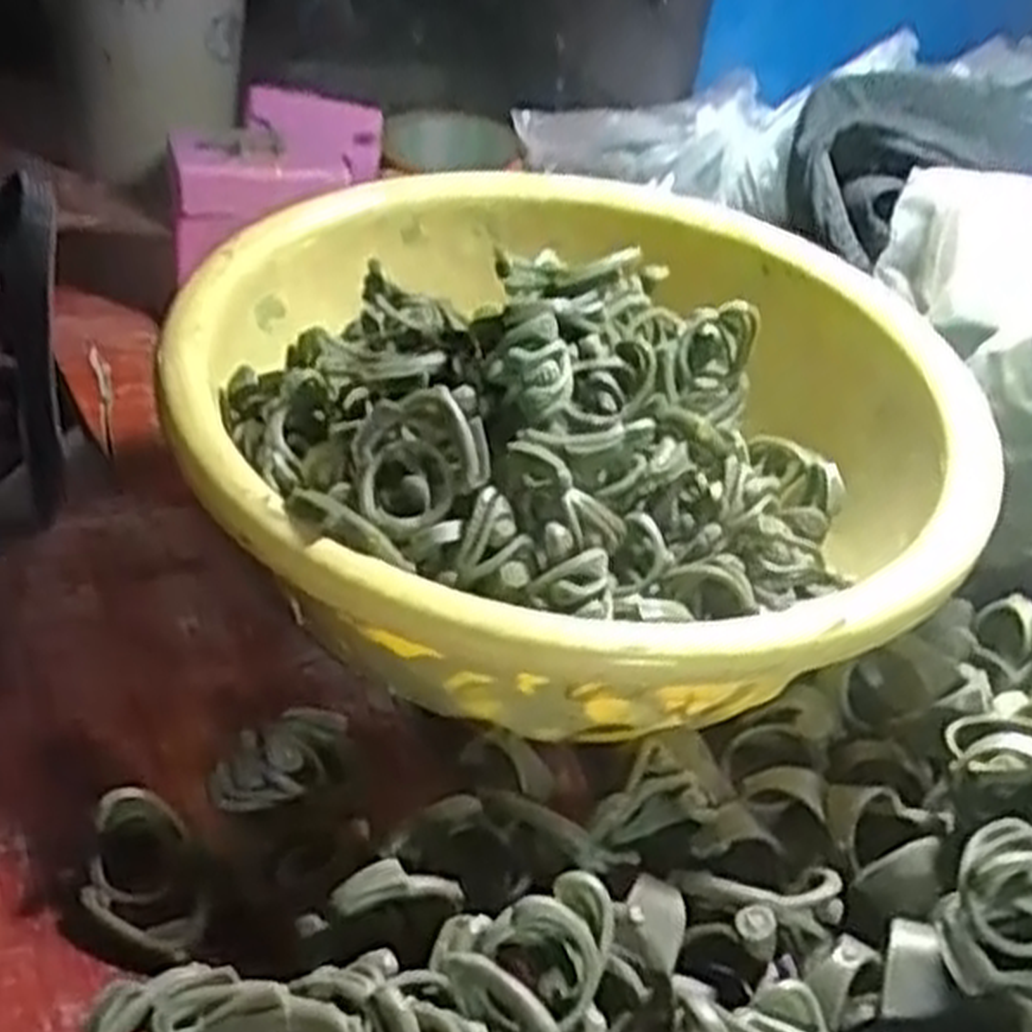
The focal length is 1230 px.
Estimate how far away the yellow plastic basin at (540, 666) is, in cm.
36.4
